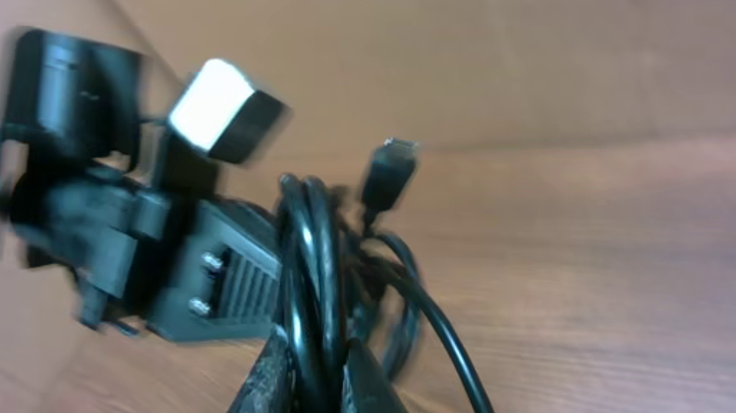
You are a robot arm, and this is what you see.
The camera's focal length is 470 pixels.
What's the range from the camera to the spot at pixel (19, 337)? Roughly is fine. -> 79 centimeters
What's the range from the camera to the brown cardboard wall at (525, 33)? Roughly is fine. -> 55 centimeters
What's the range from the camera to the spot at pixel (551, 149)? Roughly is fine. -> 64 centimeters
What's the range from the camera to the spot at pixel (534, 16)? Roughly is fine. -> 53 centimeters
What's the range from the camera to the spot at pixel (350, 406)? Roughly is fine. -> 7 centimeters
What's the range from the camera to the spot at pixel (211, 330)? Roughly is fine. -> 20 centimeters
